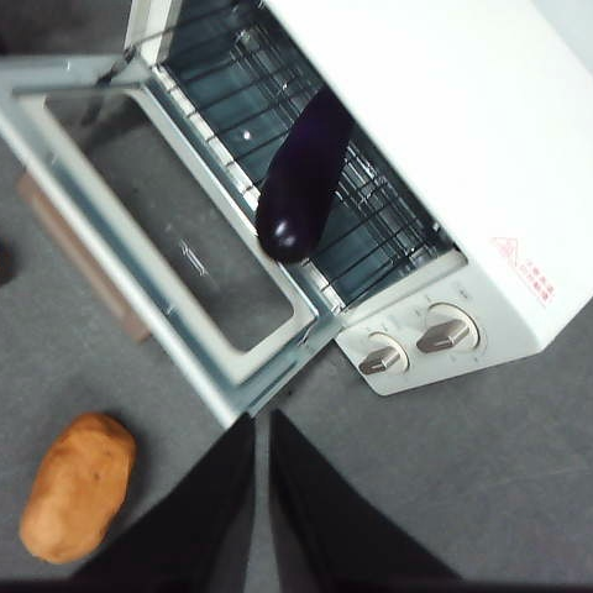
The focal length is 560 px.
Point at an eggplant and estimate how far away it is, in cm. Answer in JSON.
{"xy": [302, 179], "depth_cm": 38.3}
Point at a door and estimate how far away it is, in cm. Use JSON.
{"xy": [4, 87], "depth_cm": 34.5}
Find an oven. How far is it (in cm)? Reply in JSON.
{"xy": [447, 111], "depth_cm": 33.7}
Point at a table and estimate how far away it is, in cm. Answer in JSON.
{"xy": [497, 496], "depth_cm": 50.6}
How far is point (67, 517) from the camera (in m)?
0.337
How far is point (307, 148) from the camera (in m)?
0.401
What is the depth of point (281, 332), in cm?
43.0
